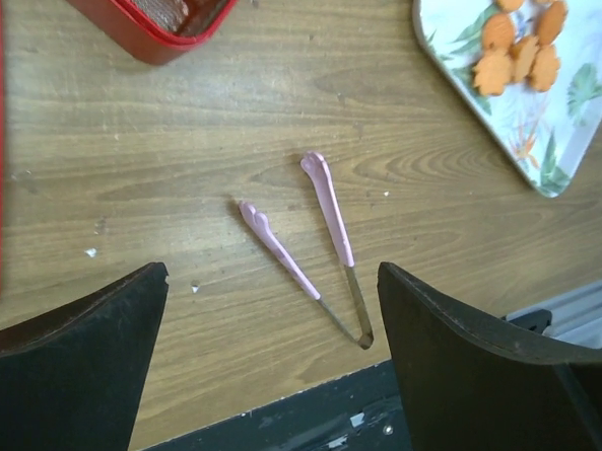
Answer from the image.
Input: Mirror this picture across its horizontal midline: is the cookie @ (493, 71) now left or right of centre?
Output: right
Input: If one sentence says the cookie is not left of centre and another says the cookie is not right of centre, which sentence is wrong, the second or the first?
Output: the second
